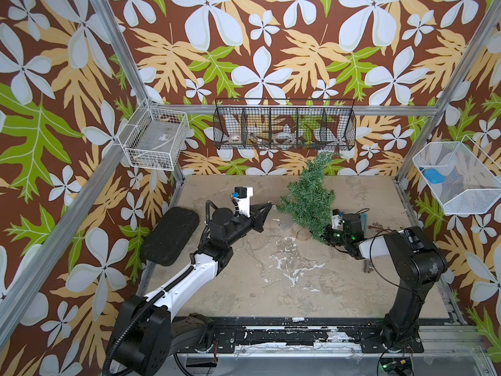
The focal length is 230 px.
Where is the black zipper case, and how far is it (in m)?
(170, 222), 0.978 m
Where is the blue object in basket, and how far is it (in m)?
(431, 174), 0.879 m
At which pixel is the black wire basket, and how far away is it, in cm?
(254, 124), 101.8 cm
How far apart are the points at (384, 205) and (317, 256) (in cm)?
45.7
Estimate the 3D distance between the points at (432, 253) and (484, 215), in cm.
38.8
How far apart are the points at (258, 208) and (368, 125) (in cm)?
67.5
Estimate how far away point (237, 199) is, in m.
0.680
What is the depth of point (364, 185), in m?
1.211
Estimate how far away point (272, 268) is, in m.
0.917
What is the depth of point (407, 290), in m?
0.559
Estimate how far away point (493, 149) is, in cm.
72.0
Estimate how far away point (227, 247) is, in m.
0.636
